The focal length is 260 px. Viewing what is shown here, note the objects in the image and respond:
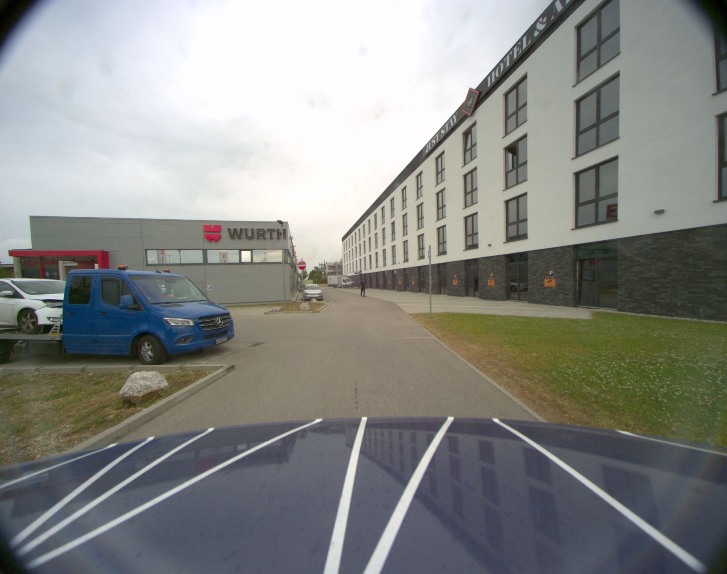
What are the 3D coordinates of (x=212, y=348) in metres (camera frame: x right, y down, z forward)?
(-3.70, 1.42, 6.18)

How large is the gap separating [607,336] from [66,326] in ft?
43.4

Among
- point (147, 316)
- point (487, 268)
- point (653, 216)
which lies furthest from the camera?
point (487, 268)

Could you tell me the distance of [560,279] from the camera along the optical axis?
12351 mm

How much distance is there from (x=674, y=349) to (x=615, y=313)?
6.03 m

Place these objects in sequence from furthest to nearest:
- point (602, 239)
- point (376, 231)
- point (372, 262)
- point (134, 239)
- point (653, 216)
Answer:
point (372, 262) > point (376, 231) > point (134, 239) > point (602, 239) > point (653, 216)

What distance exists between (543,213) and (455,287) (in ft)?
29.3

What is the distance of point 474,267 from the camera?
18.7 meters

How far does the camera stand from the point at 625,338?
21.5 feet

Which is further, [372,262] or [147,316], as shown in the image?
[372,262]

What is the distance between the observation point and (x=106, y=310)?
568 cm

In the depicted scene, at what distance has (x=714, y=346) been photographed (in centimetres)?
552

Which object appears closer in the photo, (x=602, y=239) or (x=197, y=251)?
(x=602, y=239)

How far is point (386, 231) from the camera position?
123 ft

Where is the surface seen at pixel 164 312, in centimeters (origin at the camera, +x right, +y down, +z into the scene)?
(-456, 50, 581)

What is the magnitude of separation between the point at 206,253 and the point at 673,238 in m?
25.1

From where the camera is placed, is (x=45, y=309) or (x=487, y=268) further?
(x=487, y=268)

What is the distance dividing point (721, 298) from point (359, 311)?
12.9m

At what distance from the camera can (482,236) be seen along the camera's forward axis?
17457 millimetres

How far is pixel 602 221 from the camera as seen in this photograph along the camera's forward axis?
1086cm

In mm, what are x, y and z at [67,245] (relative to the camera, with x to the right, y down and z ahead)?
(-20454, -3065, 17569)

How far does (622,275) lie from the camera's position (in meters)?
9.91

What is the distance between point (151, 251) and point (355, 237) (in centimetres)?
4401
